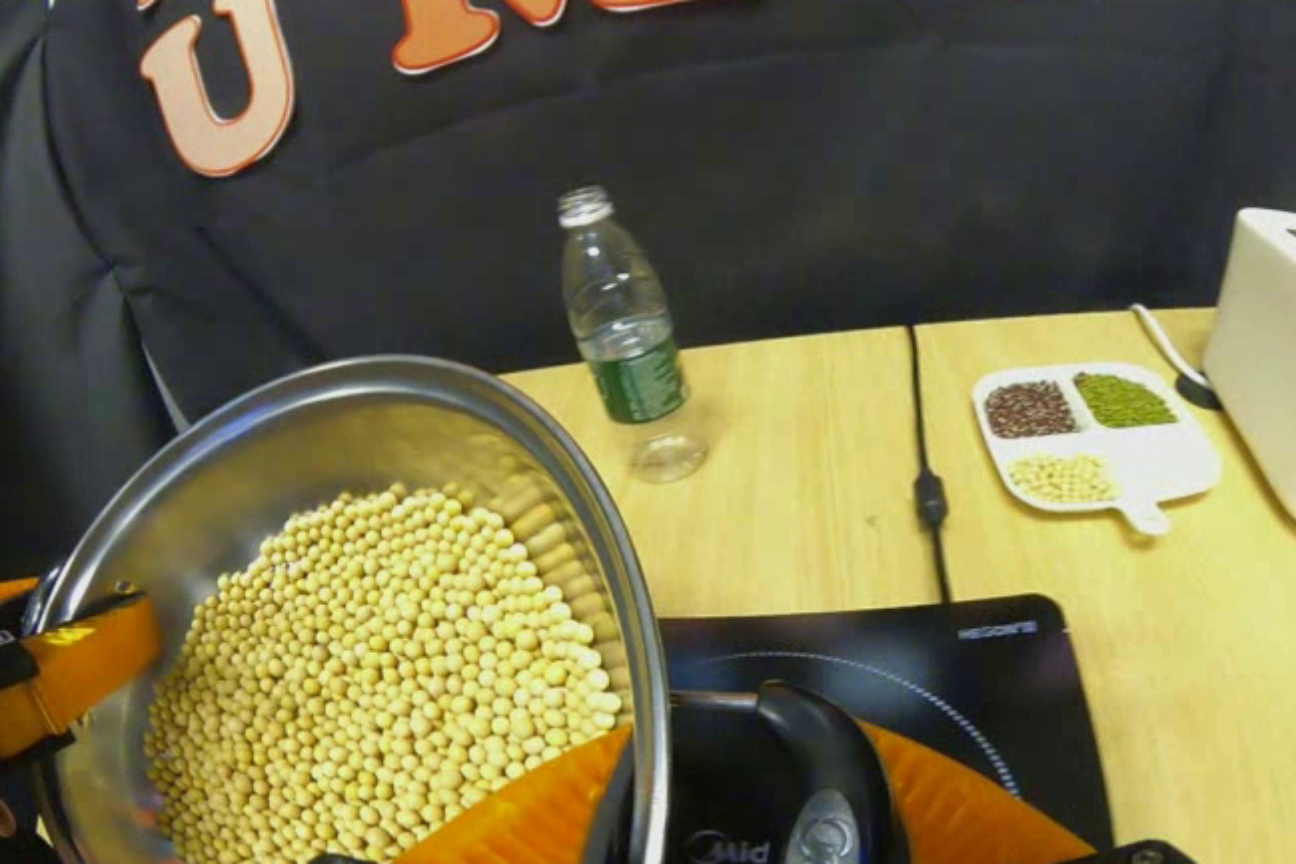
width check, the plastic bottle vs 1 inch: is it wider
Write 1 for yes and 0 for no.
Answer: 1
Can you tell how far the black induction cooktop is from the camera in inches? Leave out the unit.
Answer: 9.3
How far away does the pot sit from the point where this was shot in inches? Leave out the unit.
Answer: 8.2
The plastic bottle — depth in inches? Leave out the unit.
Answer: 15.4
